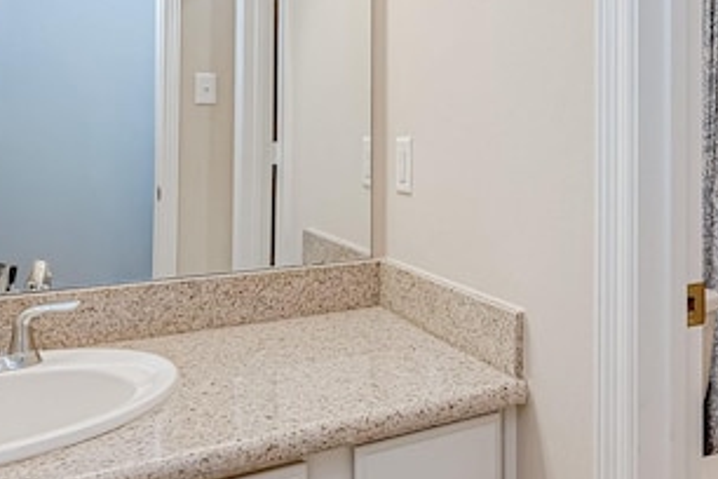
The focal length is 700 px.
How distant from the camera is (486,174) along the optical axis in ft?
3.86

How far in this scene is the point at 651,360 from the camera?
898 millimetres

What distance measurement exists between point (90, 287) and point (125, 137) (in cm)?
30

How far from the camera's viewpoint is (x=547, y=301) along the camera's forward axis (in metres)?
1.05

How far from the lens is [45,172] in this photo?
56.5 inches

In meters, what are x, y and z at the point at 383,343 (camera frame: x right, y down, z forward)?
(0.05, 0.18, 1.33)

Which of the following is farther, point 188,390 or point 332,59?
point 332,59

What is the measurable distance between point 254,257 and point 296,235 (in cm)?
10

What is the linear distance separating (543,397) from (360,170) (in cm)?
68

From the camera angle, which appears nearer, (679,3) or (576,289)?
(679,3)

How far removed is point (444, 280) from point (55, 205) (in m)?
0.74

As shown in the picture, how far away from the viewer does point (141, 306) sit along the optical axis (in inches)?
56.0

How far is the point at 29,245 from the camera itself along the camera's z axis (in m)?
1.42

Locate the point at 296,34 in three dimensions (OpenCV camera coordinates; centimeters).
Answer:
(-13, -46, 155)

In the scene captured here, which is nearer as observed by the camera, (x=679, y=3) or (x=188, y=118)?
(x=679, y=3)

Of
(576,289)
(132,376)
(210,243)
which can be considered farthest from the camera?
(210,243)

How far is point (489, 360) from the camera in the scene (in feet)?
3.88

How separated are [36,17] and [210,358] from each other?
694mm

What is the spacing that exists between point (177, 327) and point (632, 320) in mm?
888

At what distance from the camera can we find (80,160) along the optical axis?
4.77 ft

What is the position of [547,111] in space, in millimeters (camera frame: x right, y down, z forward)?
(283, -191, 1001)

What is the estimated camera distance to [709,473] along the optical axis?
4.72ft

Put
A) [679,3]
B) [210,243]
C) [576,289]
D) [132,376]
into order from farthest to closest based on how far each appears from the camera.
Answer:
[210,243] > [132,376] > [576,289] > [679,3]
